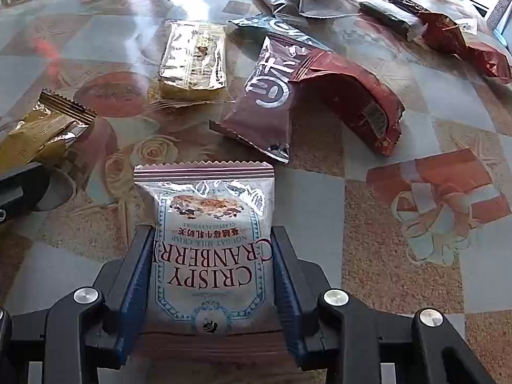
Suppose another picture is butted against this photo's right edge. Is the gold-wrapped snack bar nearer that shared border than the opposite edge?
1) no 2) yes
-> 1
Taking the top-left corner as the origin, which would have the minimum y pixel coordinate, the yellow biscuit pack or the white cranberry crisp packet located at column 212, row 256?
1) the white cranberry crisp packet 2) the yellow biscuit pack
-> 2
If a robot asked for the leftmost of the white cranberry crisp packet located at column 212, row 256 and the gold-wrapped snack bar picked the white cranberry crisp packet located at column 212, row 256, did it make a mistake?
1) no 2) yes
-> 2
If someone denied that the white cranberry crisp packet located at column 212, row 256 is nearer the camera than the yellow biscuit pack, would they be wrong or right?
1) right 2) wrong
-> 2
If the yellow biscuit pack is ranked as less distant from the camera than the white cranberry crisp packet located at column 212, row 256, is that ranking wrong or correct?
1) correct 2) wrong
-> 2
